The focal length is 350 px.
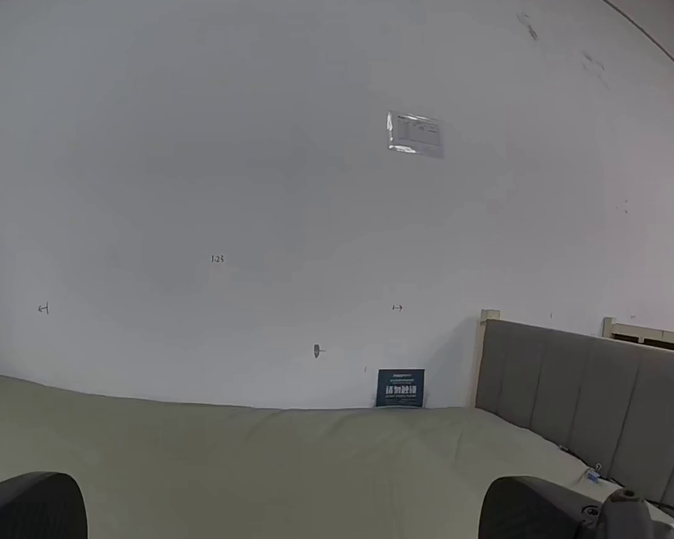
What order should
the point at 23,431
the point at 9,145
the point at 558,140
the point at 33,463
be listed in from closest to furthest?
1. the point at 33,463
2. the point at 23,431
3. the point at 9,145
4. the point at 558,140

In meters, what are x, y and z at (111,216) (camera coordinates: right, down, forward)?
(-0.735, -0.194, 1.002)

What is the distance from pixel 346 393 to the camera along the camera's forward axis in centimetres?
114.7

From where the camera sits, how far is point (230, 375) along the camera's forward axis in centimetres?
106.4

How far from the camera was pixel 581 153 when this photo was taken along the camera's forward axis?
1.462 m

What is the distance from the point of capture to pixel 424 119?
1263 mm

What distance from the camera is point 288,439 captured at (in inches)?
31.23

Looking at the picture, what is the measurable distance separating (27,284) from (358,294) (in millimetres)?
1183

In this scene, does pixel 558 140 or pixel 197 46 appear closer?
pixel 197 46

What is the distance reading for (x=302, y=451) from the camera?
0.736 metres

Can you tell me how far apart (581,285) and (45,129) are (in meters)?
2.325

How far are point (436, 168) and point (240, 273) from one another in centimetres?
79.6

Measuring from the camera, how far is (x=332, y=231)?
45.78 inches

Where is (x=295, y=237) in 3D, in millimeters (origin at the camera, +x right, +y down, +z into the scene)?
(-134, -103, 1134)

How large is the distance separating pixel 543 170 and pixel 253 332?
1388mm

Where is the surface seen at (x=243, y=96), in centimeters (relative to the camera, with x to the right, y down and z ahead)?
(-30.6, -61.0, 111.7)

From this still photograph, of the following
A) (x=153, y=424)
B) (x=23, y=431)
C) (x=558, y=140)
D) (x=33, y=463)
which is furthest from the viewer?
(x=558, y=140)

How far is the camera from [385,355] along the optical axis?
1184 millimetres

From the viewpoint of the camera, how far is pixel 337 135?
1.184 m

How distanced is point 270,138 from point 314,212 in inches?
11.66

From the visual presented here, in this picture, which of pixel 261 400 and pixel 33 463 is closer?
pixel 33 463

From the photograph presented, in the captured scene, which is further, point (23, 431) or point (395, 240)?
point (395, 240)

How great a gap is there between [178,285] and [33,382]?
679 millimetres
